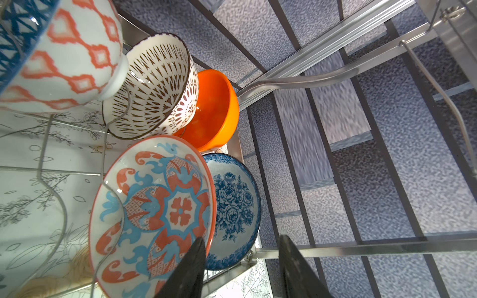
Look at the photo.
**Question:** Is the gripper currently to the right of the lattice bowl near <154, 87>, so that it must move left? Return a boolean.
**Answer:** true

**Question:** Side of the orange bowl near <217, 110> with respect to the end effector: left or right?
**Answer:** left

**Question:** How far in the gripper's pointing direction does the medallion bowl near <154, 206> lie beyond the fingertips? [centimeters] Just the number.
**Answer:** 6.2

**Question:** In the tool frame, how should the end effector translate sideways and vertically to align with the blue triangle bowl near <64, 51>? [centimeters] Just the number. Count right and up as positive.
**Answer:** [-10.2, 9.2]

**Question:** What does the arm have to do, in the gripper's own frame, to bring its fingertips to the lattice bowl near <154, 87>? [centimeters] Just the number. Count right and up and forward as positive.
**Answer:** [-11.3, 5.9, 16.4]

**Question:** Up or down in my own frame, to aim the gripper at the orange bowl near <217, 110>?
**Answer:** up

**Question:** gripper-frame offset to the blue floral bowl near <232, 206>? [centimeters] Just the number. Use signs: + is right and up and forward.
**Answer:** [-1.2, -7.9, 11.0]

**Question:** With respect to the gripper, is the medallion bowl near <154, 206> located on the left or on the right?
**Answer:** left

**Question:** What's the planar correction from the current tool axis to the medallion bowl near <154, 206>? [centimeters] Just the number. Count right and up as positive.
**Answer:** [-8.7, -3.3]

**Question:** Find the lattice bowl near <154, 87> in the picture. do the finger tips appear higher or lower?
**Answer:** lower

